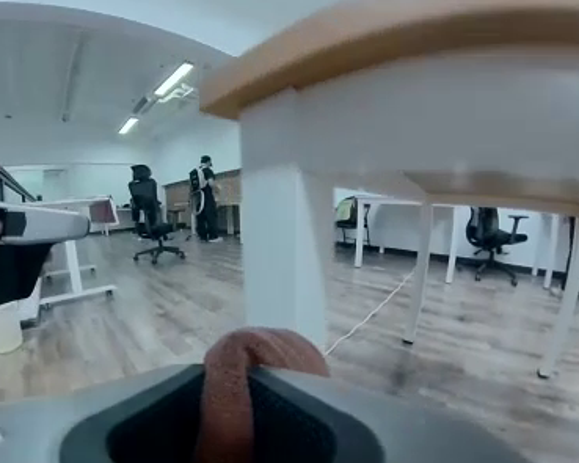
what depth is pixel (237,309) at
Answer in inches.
54.5 in
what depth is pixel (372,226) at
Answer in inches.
128.9 in
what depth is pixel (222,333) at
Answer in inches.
43.0 in
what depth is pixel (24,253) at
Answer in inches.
4.8 in
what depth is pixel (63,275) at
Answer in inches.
65.0 in
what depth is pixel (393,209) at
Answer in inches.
121.6 in
